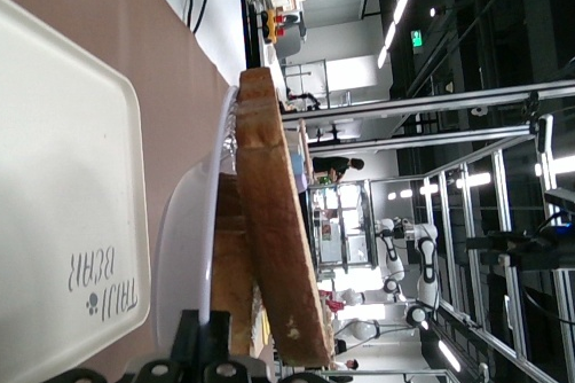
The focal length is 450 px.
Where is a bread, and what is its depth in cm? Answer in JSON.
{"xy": [277, 239], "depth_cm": 15.9}
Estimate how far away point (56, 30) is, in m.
0.38
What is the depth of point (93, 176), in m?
0.42
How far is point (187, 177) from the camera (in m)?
0.19
